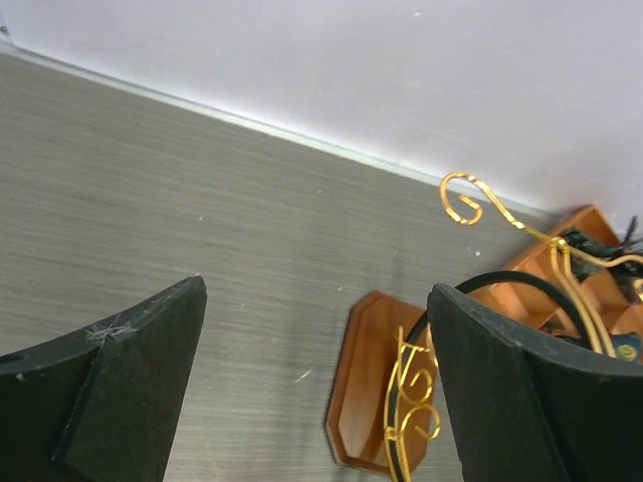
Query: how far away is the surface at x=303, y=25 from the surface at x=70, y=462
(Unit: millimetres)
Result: It's about 466 mm.
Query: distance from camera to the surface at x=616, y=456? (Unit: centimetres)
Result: Maybe 6.0 cm.
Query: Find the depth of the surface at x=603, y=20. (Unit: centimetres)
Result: The surface at x=603, y=20 sits about 40.8 cm away.
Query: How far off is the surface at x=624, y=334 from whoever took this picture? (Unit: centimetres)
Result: Depth: 59.1 cm.
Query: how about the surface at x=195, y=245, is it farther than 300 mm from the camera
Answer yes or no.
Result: Yes.
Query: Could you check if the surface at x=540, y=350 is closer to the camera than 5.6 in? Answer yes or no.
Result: Yes.
